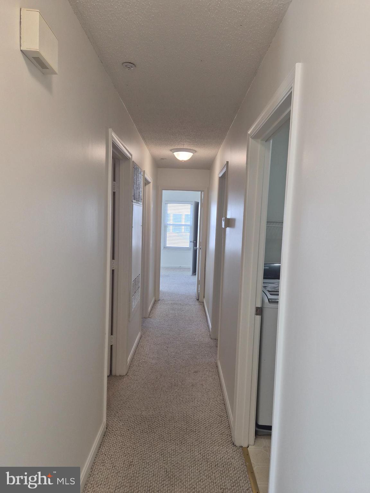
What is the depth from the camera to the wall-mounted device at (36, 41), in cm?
110.0
